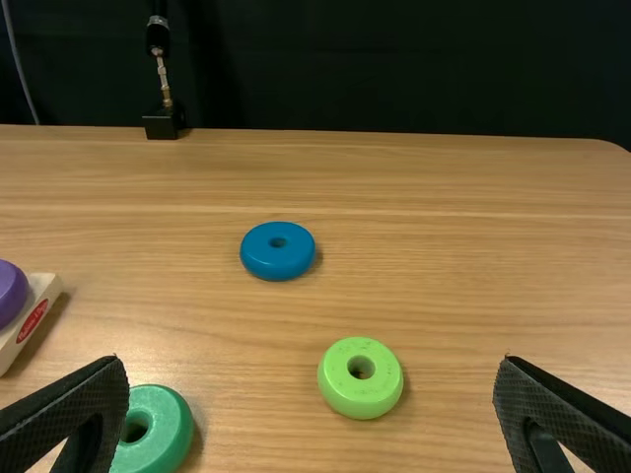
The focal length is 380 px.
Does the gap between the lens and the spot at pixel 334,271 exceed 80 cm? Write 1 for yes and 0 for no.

0

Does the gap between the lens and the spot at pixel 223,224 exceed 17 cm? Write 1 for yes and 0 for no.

1

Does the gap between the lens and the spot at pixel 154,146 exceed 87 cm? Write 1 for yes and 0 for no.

0

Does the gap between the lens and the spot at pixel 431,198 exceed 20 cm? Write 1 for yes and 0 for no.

1

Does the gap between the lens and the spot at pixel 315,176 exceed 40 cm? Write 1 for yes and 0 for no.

1

